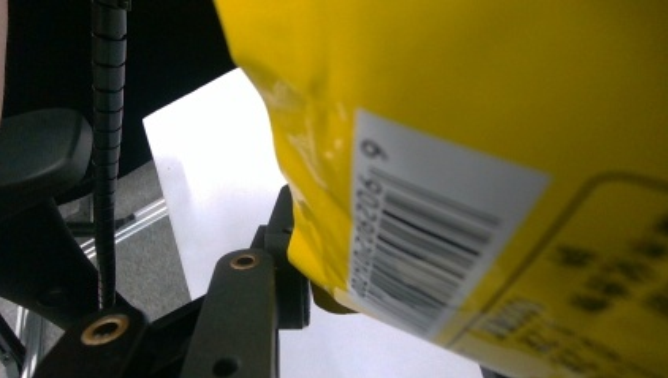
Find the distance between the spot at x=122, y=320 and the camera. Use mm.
67 millimeters

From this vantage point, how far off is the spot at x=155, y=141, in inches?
13.4 inches

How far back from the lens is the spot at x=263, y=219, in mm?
253 millimeters

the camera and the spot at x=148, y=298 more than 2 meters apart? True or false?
false

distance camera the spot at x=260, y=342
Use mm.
60 millimeters

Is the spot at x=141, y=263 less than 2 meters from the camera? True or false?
true

